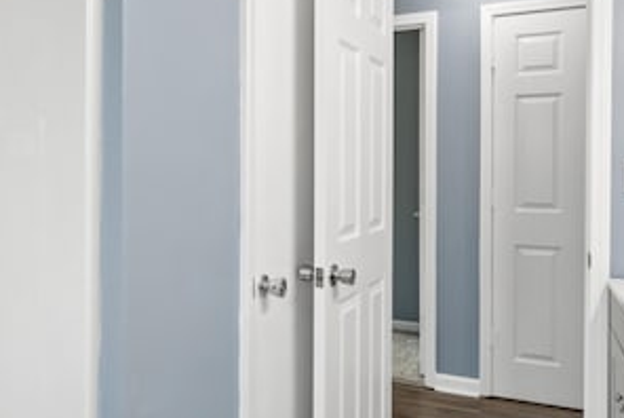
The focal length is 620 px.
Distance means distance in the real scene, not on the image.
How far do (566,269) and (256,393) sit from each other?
2291mm

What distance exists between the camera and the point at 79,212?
1135mm

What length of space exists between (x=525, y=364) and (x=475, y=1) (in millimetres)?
1973

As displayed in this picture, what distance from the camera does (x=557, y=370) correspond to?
345 centimetres

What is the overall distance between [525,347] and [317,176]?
2220mm

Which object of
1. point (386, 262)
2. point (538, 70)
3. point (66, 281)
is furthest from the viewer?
point (538, 70)

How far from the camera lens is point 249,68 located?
5.17 ft

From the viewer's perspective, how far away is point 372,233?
7.29 feet

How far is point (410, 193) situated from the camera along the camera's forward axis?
5.04 metres

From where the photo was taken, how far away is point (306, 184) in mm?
1981

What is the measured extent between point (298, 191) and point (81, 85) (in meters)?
0.90

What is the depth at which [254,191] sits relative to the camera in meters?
1.60

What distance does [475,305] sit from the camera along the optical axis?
3.60 metres

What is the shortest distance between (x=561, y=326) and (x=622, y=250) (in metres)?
1.21

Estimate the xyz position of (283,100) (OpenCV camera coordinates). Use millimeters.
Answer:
(-90, -318, 1802)

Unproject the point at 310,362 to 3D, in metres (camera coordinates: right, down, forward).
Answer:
(-0.01, 0.49, 2.05)

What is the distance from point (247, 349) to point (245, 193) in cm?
40

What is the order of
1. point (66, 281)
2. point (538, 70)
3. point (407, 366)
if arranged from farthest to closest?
point (407, 366) → point (538, 70) → point (66, 281)

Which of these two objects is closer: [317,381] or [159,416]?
[159,416]

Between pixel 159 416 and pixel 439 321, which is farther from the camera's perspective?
pixel 439 321

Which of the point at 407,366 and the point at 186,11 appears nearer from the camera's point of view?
the point at 186,11

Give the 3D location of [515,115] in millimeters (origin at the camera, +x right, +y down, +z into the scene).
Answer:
(1069, -510, 3449)

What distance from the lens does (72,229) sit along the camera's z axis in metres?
1.14
